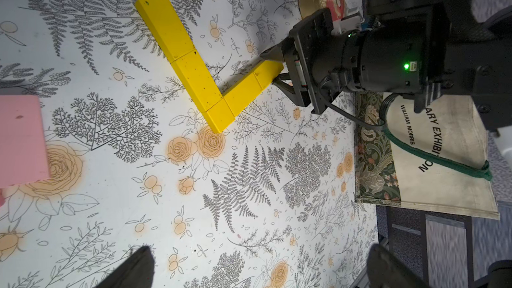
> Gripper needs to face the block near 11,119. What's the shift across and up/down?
6.8 inches left, 1.0 inches up
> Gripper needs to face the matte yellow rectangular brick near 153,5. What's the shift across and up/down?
4.0 inches left, 3.7 inches up
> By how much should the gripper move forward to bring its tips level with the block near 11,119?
roughly 3.1 inches
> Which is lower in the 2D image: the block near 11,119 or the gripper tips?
the gripper tips
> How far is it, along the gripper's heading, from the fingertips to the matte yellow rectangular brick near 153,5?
roughly 7.2 inches
